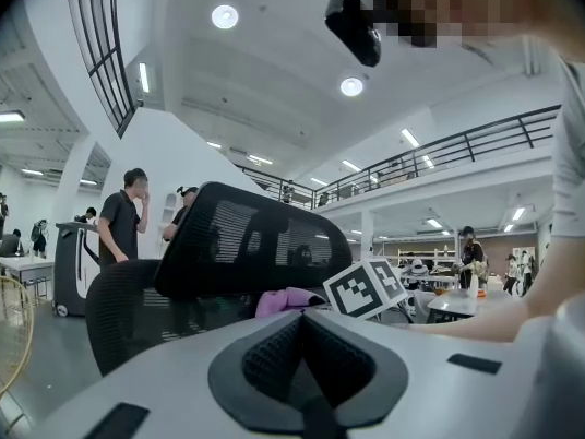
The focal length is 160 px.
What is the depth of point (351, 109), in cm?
436.9
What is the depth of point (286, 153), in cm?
690.0
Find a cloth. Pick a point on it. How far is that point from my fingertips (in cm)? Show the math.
Where the fingertips would meet: pixel (313, 308), depth ~ 11.0 cm
Cloth: pixel (275, 300), depth ~ 25.3 cm
Forward = object depth - fingertip depth = 25.3 - 11.0 = 14.3 cm
Right of the fingertips ~ -5.1 cm
Down from the fingertips ~ 5.6 cm
Straight-line distance = sqrt(forward**2 + right**2 + down**2) = sqrt(14.3**2 + (-5.1)**2 + 5.6**2) = 16.2 cm
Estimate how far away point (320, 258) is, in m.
0.318
